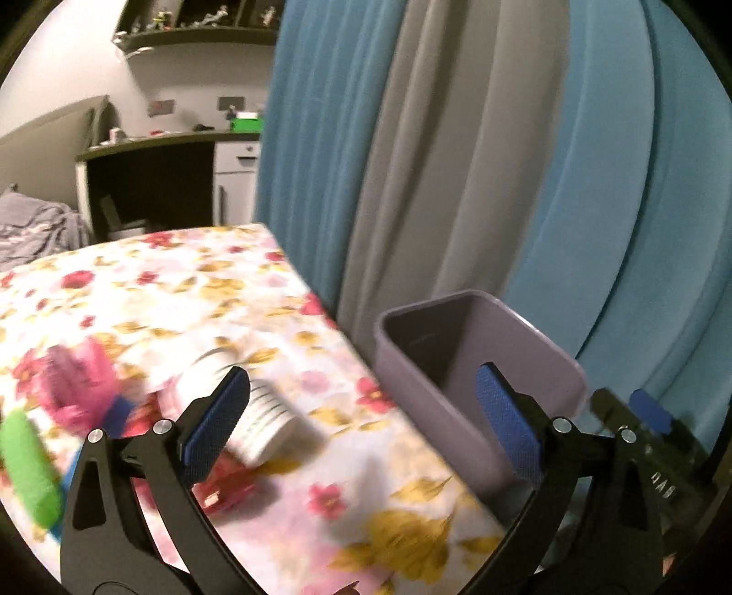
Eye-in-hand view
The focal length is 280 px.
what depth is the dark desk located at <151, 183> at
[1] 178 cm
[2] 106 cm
[2]
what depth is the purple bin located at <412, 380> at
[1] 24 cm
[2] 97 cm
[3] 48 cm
[1]
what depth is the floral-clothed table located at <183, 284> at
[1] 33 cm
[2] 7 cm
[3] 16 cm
[1]
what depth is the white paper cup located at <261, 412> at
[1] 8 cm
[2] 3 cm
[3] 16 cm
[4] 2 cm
[3]
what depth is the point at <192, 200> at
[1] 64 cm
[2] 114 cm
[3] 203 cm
[2]
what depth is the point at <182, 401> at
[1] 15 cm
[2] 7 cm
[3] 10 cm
[1]
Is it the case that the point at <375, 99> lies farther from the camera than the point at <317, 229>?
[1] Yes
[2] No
[2]
